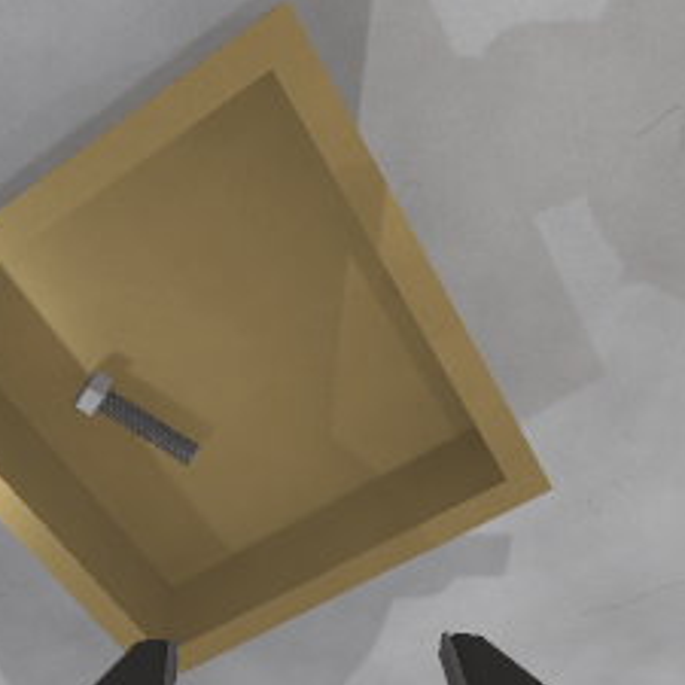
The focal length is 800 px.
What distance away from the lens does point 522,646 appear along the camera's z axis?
21.8 cm

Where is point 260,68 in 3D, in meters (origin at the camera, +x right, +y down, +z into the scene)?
(-0.014, -0.043, 0.133)

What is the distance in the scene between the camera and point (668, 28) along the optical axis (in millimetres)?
167

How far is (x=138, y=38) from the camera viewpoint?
0.510 feet

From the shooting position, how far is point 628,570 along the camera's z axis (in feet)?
0.695

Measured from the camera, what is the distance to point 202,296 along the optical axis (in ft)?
0.560

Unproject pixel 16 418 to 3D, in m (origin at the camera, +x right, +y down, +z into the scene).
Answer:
(-0.073, 0.017, 0.172)

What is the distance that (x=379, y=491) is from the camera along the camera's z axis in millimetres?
186

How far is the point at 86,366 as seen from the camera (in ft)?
0.568

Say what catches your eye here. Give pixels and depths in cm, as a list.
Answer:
- tray [217,351]: 17.5 cm
- bolt [132,415]: 17.1 cm

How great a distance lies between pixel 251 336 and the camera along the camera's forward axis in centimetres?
17.5
